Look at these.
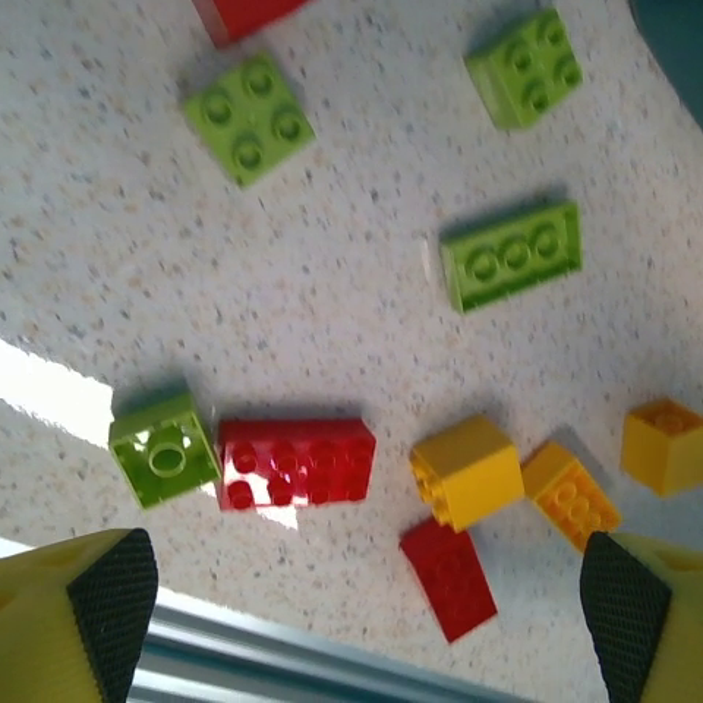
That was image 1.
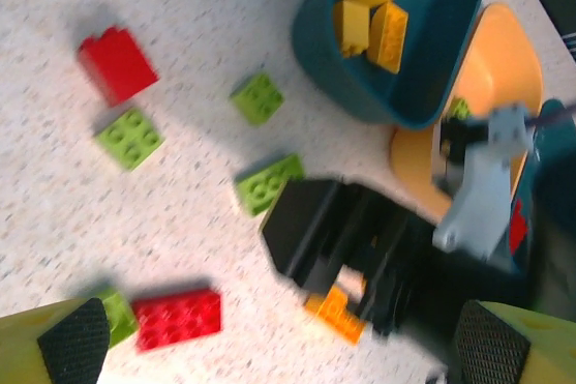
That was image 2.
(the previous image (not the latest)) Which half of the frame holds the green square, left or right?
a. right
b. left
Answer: b
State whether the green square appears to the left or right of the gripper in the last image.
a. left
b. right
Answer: a
